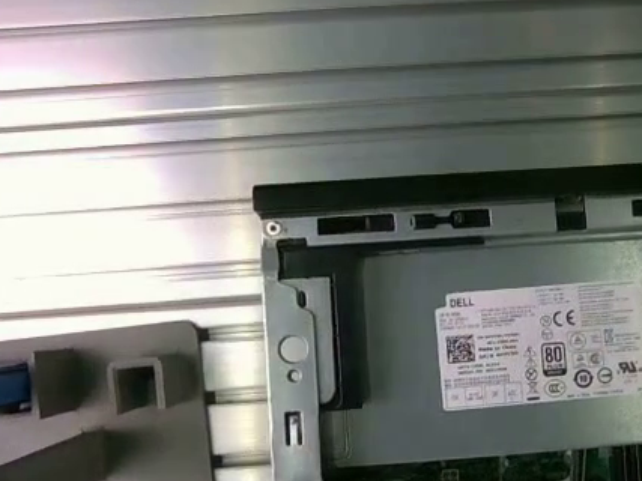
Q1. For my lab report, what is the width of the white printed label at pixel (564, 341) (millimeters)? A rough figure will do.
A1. ~42 millimetres.

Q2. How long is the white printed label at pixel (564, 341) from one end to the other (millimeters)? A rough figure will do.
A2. ~75 millimetres.

